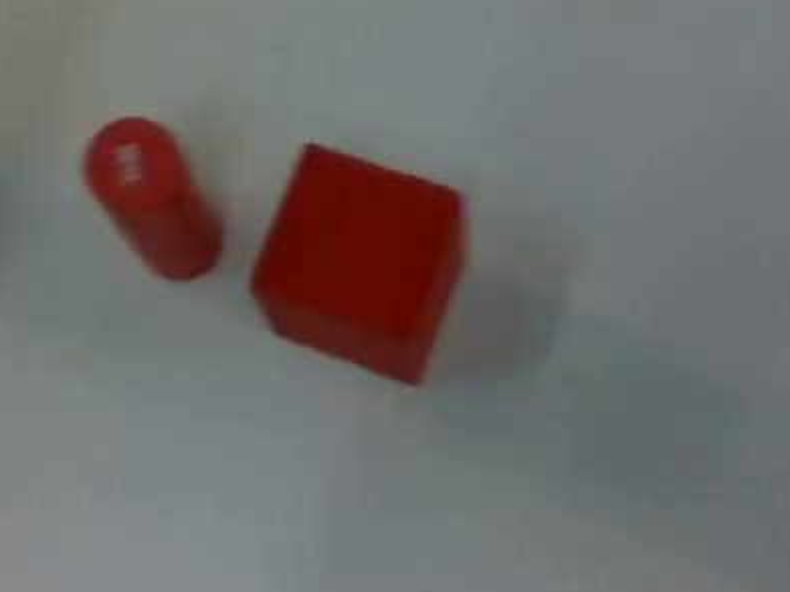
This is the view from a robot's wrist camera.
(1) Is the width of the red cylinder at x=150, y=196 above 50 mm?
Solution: no
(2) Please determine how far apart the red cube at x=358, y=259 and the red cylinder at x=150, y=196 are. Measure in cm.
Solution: 6.0
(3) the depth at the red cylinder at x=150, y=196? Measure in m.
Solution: 0.338
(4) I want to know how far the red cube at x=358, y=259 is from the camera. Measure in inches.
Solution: 13.3
